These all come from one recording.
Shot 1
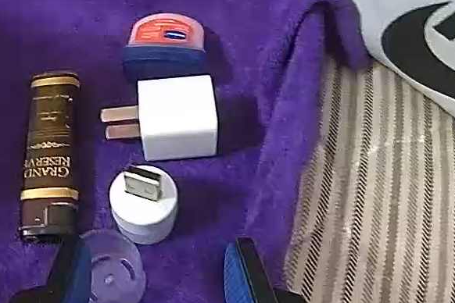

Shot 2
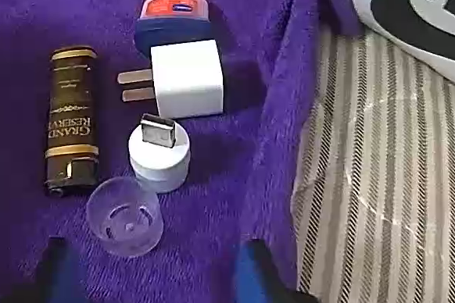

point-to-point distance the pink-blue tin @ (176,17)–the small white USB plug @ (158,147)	2.8 in
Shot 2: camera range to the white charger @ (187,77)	7.6 in
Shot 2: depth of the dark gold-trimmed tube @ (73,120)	8.1 in
